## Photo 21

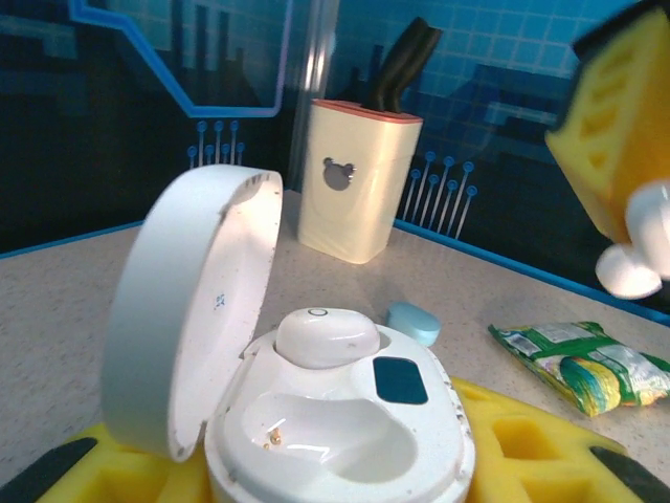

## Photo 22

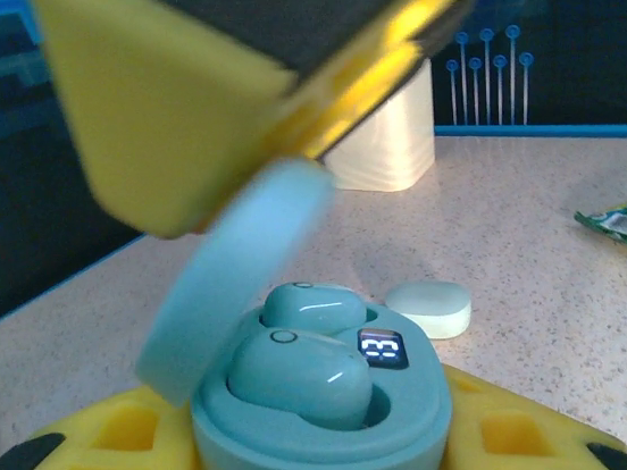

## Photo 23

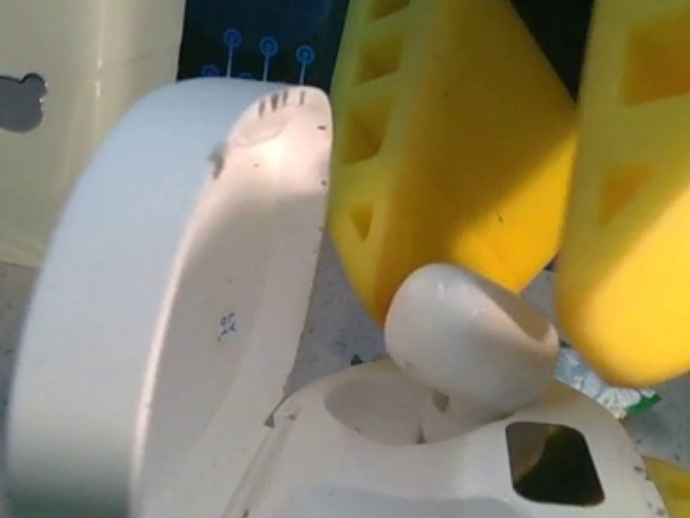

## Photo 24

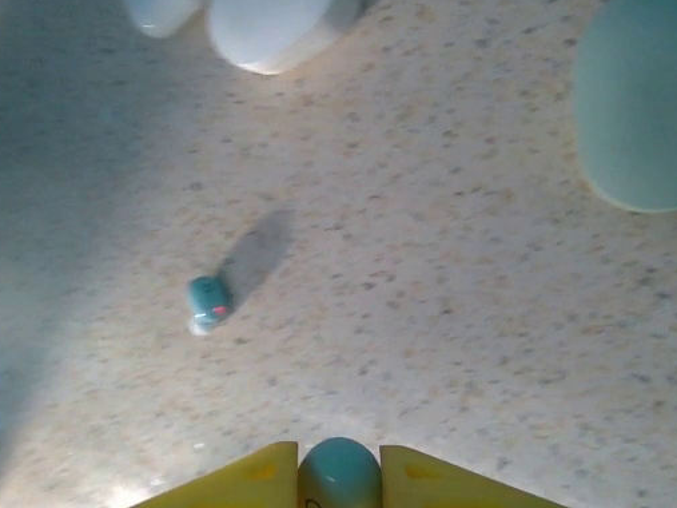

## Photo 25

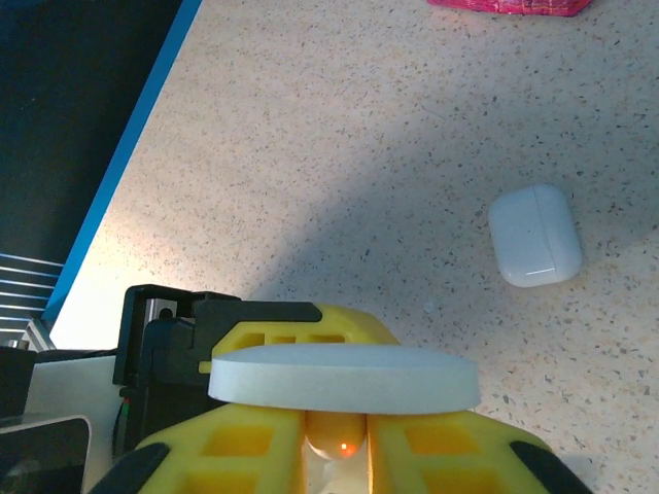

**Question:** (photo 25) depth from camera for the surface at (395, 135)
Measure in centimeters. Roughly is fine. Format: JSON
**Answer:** {"value_cm": 32}

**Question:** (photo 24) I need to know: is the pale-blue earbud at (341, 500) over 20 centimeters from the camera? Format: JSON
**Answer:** {"value": false}

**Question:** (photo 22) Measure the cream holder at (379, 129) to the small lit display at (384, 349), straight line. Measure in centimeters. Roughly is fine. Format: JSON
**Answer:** {"value_cm": 45}

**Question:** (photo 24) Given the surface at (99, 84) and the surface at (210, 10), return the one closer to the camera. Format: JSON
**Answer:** {"value": "surface at (210, 10)"}

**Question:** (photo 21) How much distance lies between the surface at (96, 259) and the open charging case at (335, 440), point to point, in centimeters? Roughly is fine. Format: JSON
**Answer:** {"value_cm": 50}

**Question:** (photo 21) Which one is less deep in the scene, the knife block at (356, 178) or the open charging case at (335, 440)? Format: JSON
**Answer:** {"value": "open charging case"}

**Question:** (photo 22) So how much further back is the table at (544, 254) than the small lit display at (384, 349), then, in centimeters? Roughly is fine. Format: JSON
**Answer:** {"value_cm": 29}

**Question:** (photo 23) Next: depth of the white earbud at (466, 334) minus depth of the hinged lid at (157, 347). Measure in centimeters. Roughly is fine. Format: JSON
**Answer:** {"value_cm": 3}

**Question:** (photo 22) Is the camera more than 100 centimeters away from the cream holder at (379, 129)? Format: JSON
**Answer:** {"value": false}

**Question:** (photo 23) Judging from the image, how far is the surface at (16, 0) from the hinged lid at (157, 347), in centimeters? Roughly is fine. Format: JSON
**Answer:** {"value_cm": 47}

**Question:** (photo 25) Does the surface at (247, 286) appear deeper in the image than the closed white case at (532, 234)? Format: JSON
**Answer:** {"value": true}

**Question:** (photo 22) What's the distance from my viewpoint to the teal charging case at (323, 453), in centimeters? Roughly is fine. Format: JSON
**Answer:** {"value_cm": 5}

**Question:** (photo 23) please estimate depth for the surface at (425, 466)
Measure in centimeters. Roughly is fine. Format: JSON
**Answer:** {"value_cm": 7}

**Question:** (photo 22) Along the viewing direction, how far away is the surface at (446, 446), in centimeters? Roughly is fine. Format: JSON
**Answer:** {"value_cm": 6}

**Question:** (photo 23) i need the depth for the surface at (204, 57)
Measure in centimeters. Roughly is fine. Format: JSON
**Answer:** {"value_cm": 73}

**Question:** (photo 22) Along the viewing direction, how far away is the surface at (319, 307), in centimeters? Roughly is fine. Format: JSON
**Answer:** {"value_cm": 8}

